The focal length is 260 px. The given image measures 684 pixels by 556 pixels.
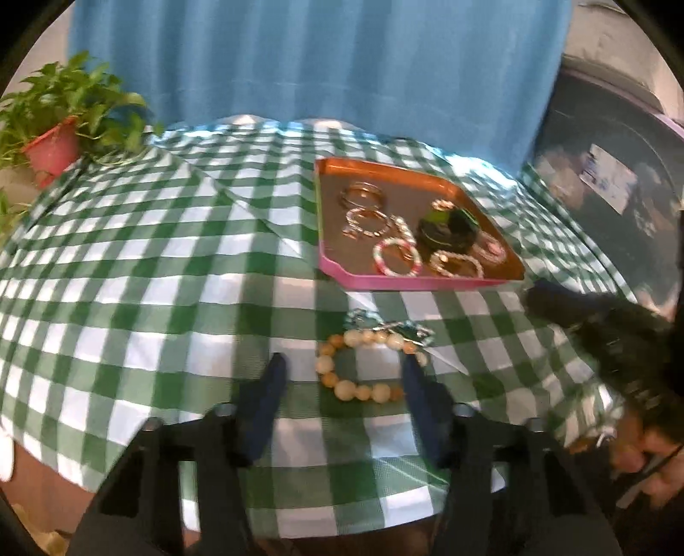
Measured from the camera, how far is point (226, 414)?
0.242 ft

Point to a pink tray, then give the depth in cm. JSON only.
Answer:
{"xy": [428, 282], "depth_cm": 22.9}

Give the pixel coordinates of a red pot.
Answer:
[56,141]

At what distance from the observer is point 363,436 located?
14.3 centimetres

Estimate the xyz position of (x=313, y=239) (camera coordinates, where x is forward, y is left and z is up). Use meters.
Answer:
(0.250, 0.029, 0.048)

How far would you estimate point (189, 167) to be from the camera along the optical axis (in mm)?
326

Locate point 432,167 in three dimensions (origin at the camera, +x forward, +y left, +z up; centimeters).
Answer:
(47.7, -18.4, 25.1)

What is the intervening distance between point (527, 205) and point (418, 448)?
616 mm

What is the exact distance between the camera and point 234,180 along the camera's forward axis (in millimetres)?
312

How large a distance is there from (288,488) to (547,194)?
2.590 ft

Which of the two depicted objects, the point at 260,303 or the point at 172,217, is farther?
the point at 172,217

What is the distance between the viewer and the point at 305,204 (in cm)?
28.5

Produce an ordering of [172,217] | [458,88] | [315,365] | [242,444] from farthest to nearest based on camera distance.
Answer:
[458,88] > [172,217] > [315,365] > [242,444]

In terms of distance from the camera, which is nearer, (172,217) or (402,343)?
(402,343)

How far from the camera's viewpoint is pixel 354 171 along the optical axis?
387 millimetres

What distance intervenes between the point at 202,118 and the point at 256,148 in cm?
20.5

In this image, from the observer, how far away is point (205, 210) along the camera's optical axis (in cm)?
26.3

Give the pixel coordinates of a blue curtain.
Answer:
(321,60)

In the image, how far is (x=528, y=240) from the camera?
1.181ft

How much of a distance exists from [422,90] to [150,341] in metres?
0.618
